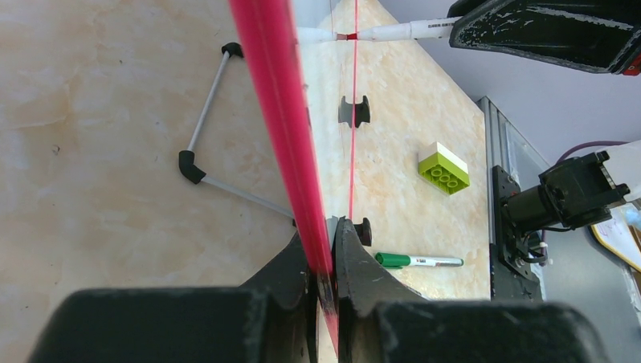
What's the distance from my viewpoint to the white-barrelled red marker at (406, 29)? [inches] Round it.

7 inches

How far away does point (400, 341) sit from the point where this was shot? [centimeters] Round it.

3 centimeters

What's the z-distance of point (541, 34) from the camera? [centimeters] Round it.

18 centimeters

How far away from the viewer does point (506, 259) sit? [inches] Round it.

19 inches

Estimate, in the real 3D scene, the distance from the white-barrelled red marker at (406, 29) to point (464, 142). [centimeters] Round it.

44 centimeters

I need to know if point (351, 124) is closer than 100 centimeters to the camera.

Yes

